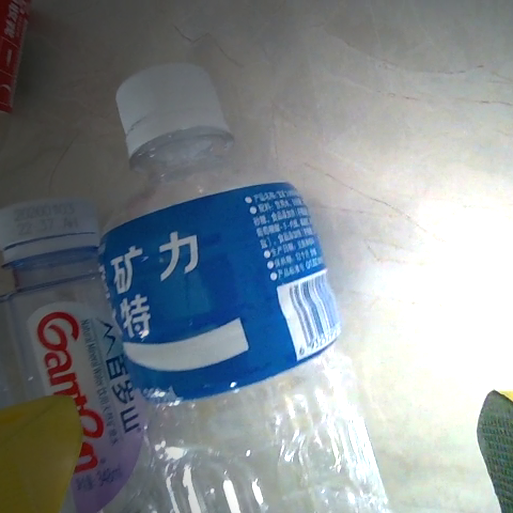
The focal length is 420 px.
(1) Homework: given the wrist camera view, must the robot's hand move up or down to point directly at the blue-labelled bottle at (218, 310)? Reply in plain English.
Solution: Move the hand up.
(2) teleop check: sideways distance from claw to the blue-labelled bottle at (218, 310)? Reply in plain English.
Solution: 1.4 cm to the left, more or less.
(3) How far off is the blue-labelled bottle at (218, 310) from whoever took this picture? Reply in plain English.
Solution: The depth is 9.7 cm.
